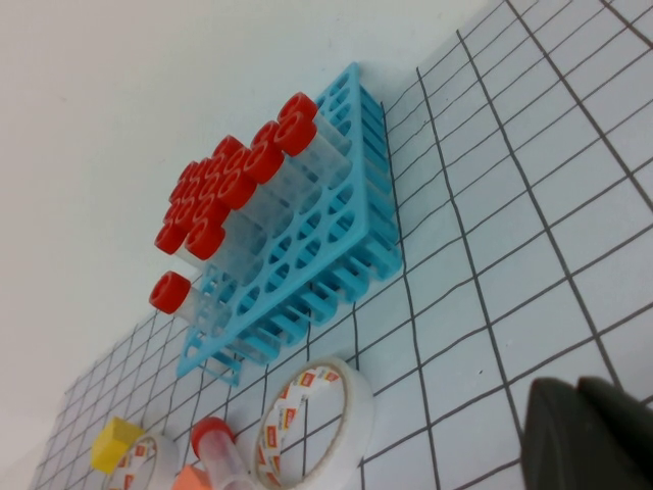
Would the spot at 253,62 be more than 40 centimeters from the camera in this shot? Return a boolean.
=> true
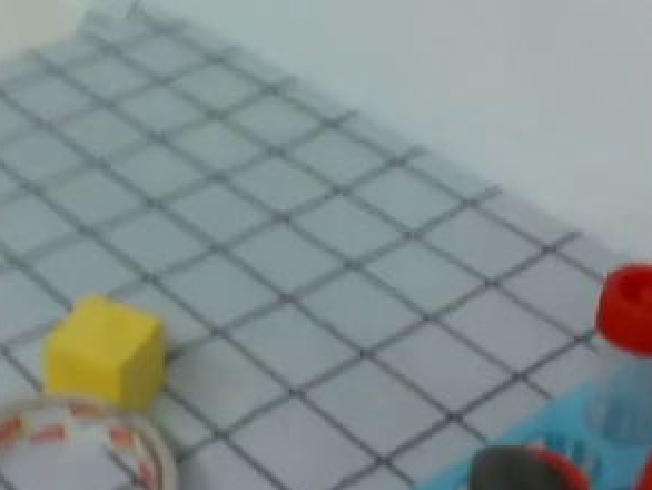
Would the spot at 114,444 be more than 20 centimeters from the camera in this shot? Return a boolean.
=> true
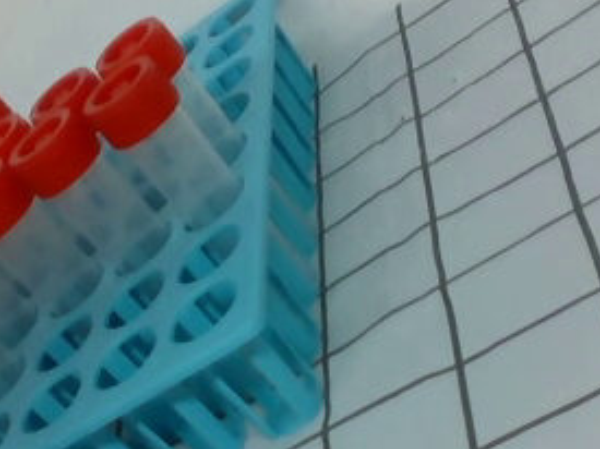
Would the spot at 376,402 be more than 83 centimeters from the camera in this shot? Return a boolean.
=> false
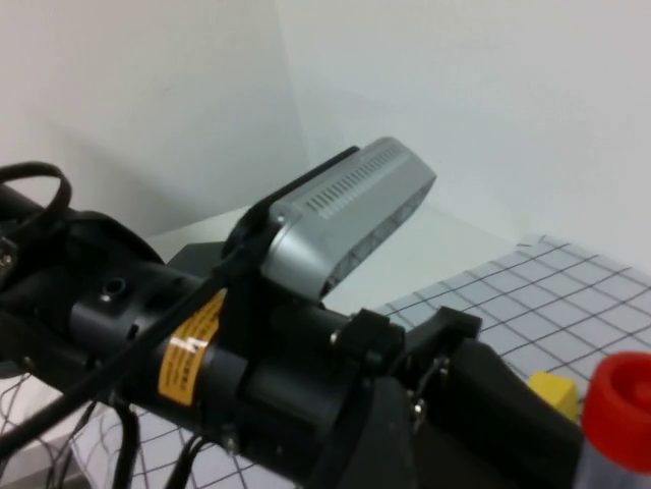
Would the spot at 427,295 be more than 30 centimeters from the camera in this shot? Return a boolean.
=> true
